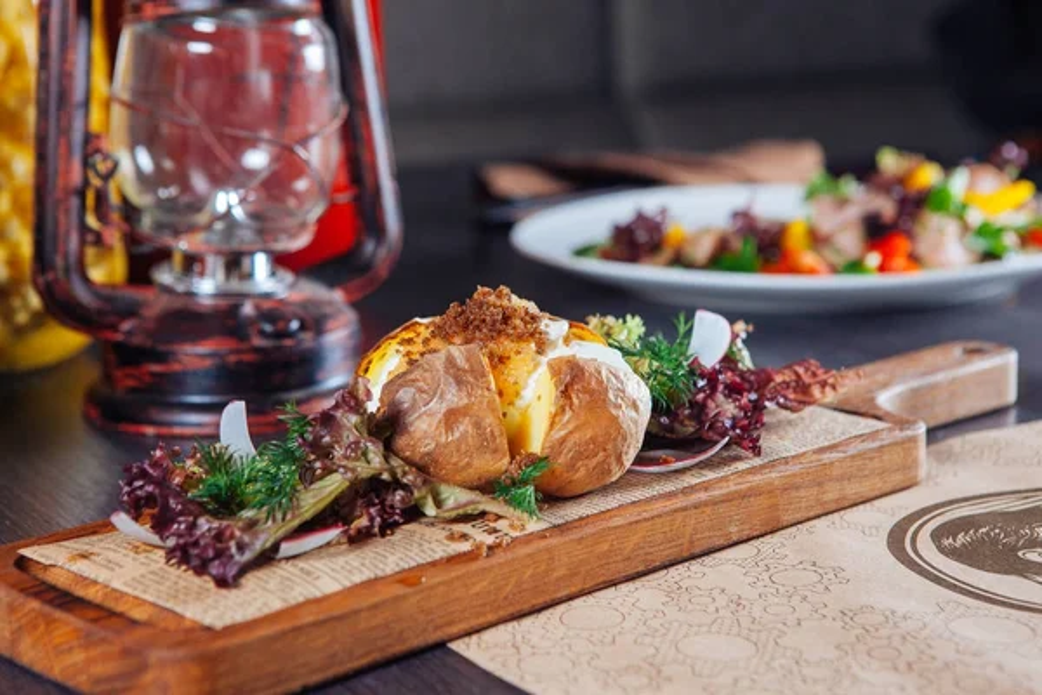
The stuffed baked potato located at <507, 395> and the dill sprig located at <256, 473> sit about 0.092 m from each other.
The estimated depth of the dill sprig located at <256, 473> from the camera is 0.790 m.
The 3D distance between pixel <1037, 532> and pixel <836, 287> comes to 0.376 m.
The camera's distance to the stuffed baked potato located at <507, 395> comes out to 0.818 m.
